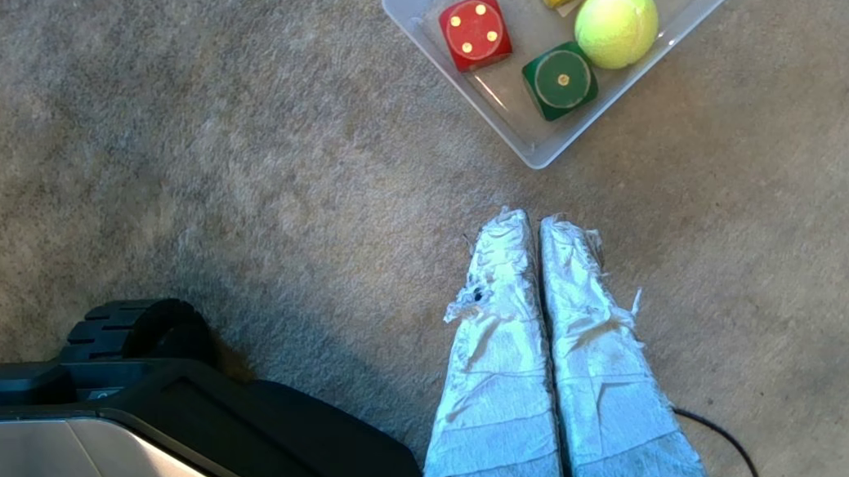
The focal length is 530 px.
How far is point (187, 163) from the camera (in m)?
0.497
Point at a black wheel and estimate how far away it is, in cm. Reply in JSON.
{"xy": [140, 329], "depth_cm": 43.8}
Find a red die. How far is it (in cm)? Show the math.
Pixel: (475, 31)
Opposite edges: (464, 0), (486, 66)
Apparent size = √((486 − 464)² + (66 − 0)²) = 70 px
Real size ≈ 5.2 cm
Distance = focal length × real size / apparent size = 530 × 5.2 / 70 = 39.4 cm
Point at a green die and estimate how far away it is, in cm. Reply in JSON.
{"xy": [560, 81], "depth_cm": 42.1}
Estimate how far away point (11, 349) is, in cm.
54.8
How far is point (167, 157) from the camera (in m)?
0.496
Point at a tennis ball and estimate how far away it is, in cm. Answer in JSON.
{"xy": [617, 23], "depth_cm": 40.2}
